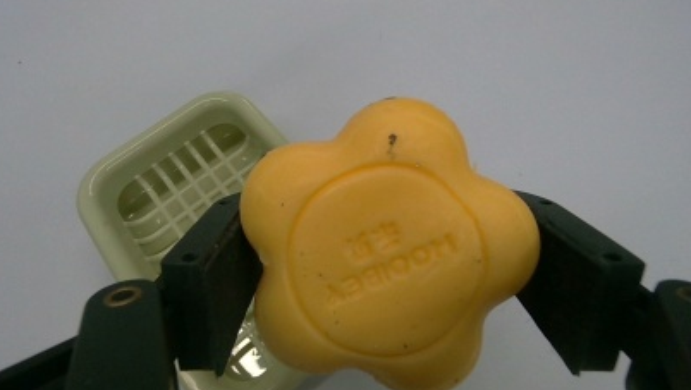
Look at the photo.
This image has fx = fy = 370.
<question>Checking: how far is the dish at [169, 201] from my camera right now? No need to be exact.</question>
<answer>approximately 7 in</answer>
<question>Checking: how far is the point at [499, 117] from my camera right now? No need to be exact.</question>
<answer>approximately 8 in</answer>
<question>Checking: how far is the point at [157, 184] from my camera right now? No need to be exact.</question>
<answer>approximately 7 in</answer>
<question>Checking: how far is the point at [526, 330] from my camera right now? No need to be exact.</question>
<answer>approximately 6 in</answer>
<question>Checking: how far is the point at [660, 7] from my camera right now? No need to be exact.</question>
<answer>approximately 9 in</answer>
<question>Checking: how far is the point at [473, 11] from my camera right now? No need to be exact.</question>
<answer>approximately 9 in</answer>
